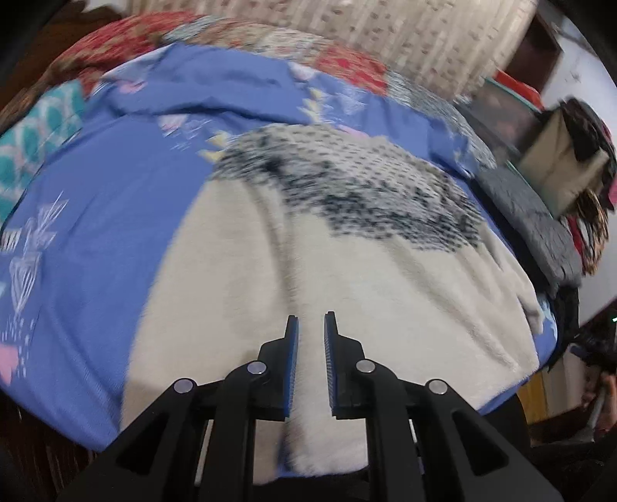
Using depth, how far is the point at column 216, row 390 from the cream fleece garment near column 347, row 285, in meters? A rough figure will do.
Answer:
roughly 0.17 meters
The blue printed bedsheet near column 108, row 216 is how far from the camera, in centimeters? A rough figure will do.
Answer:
It's roughly 22 centimeters from the lens.
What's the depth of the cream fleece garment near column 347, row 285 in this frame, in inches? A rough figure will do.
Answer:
About 9 inches.
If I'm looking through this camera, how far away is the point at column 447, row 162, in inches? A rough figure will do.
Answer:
The depth is 24 inches.
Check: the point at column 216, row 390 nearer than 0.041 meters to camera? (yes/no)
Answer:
No
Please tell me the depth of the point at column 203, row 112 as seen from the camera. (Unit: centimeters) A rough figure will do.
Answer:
41 centimeters, roughly.
